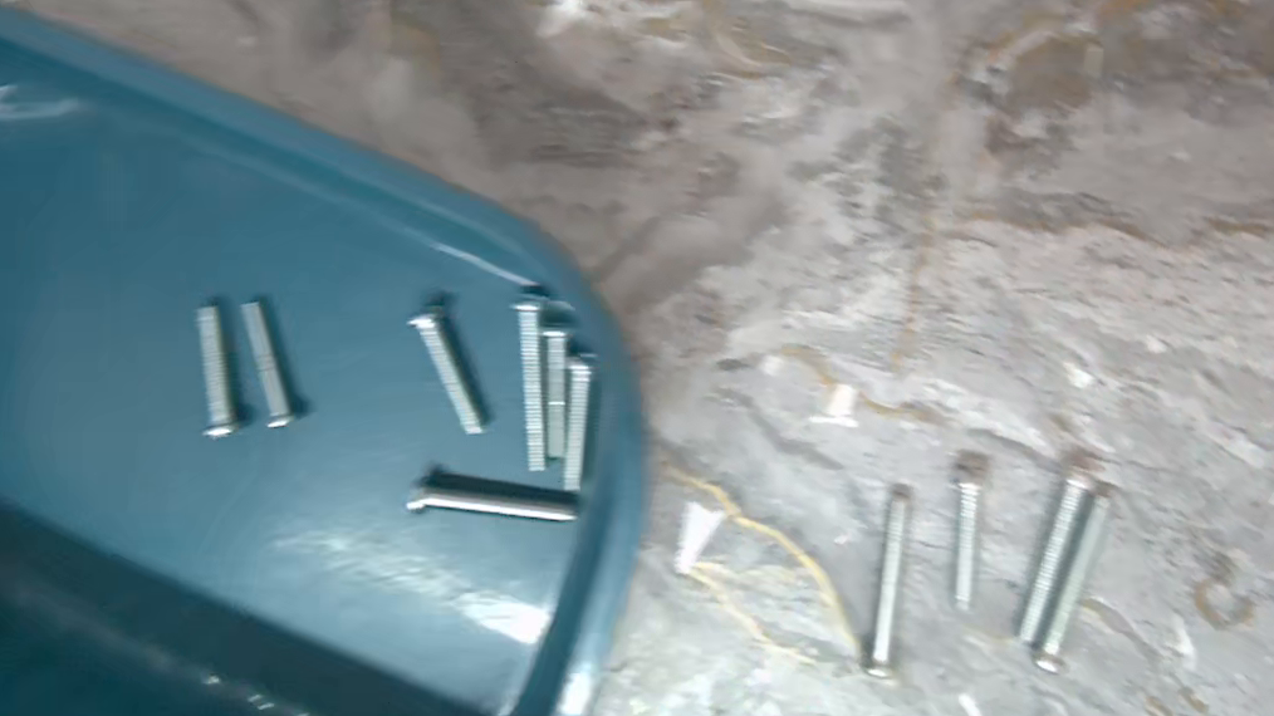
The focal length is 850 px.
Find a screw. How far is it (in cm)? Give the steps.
Position in the image: (435, 314)
Endpoints: (425, 309), (470, 434)
Span in pixels = √((470 - 425)² + (434 - 309)²) = 133 px
Actual span ≈ 3.3 cm
Depth = focal length × actual span / span in pixels = 850 × 3.3 / 133 = 21.1 cm
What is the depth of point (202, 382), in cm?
23.4
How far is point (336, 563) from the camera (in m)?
0.232
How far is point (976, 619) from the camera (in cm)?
21.6
